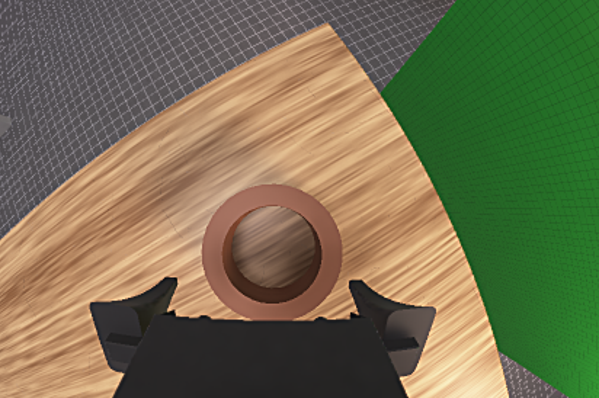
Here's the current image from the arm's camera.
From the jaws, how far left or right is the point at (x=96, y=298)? Maybe 180 mm left.
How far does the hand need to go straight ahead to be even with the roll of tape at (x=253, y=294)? Something like 90 mm.
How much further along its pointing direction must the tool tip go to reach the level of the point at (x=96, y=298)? Looks like 122 mm.
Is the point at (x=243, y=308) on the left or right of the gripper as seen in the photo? Going by the photo, left.
